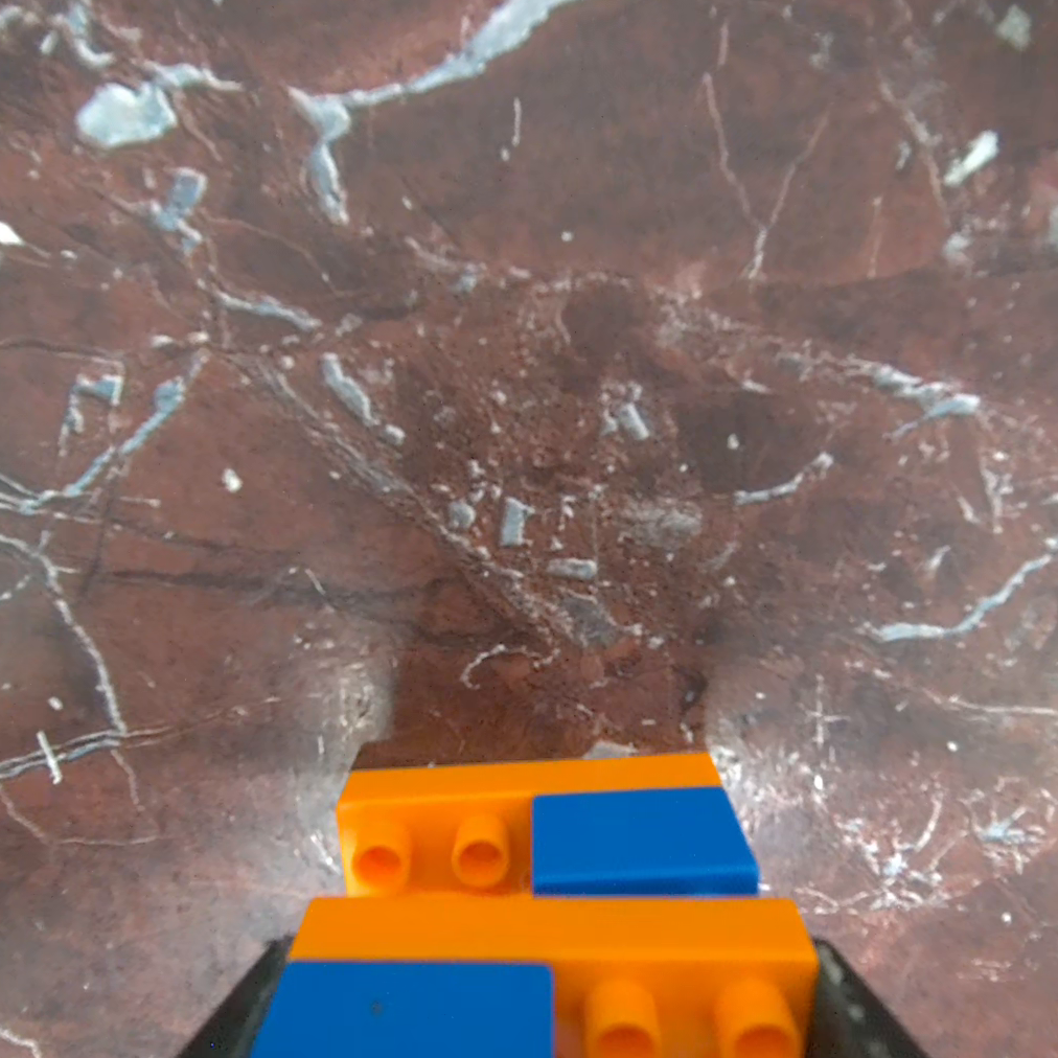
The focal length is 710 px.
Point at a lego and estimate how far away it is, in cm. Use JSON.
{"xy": [656, 841], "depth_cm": 10.6}
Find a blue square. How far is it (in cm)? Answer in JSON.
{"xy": [397, 1050], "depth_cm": 7.5}
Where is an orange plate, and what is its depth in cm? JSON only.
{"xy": [432, 828], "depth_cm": 11.4}
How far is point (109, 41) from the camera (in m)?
0.09
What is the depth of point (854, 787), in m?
0.13
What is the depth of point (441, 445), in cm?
10.9
